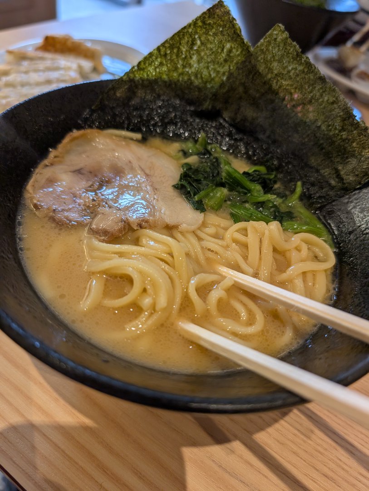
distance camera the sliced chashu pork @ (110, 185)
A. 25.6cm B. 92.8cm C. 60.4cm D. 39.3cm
A
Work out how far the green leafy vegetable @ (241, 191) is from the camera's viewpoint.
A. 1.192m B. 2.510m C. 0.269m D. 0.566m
C
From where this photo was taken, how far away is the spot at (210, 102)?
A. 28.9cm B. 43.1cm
A
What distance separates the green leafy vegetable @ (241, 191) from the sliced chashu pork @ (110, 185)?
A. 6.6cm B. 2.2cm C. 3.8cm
A
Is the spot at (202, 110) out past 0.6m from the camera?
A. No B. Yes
A
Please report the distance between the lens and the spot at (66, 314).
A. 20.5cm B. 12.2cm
A
